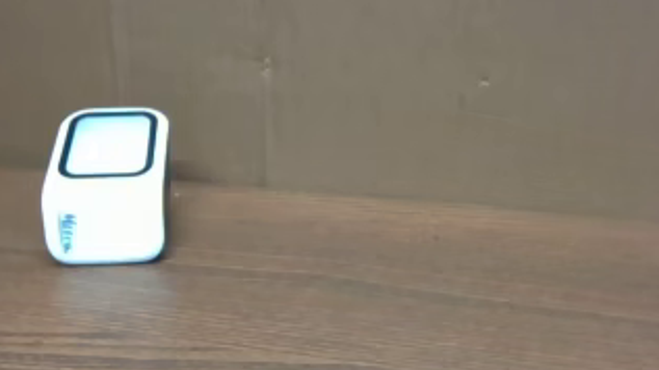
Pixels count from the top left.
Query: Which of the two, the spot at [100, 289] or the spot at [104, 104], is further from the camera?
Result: the spot at [104, 104]
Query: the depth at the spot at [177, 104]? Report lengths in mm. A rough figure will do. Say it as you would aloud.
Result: six hundred forty-three millimetres
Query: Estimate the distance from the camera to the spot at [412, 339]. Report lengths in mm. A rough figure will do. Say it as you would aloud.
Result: four hundred thirty-one millimetres
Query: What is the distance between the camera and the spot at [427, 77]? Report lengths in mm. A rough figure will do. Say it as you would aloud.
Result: five hundred ninety-one millimetres
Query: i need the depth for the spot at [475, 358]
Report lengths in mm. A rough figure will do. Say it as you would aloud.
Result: four hundred fourteen millimetres
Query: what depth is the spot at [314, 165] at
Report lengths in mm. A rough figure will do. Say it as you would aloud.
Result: six hundred forty millimetres
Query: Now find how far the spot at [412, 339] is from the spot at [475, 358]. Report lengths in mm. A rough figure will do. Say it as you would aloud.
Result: forty-one millimetres
